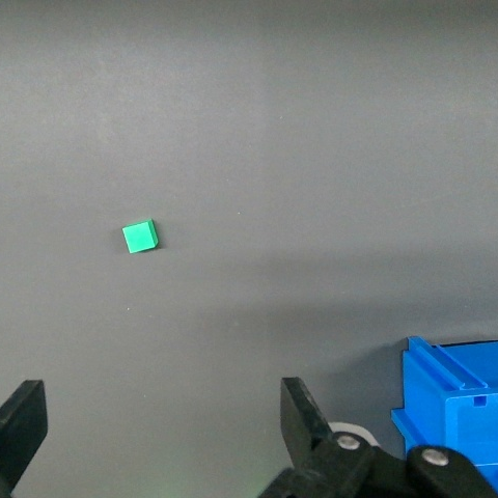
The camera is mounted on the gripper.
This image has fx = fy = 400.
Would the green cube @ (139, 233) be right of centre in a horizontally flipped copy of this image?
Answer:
yes
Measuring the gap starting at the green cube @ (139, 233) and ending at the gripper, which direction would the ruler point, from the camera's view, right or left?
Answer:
right
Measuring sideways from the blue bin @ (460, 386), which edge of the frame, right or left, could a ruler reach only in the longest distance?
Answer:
left
